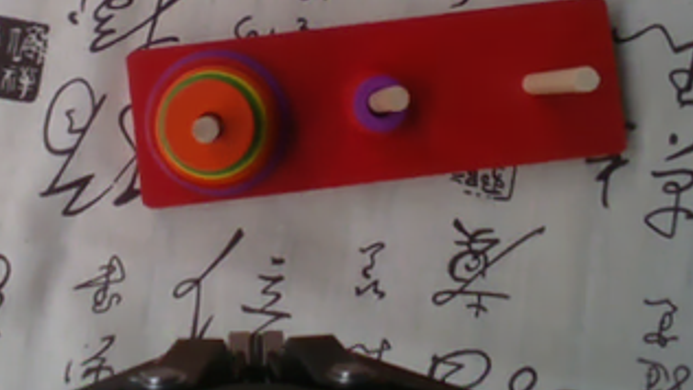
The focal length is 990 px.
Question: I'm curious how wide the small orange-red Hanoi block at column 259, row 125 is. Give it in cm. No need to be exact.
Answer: Maybe 6 cm.

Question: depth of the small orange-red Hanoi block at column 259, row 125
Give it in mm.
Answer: The camera is 331 mm from the small orange-red Hanoi block at column 259, row 125.

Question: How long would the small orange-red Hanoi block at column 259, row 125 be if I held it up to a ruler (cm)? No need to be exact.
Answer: I'd say 18 cm.

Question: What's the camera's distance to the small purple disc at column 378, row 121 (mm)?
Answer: Roughly 346 mm.

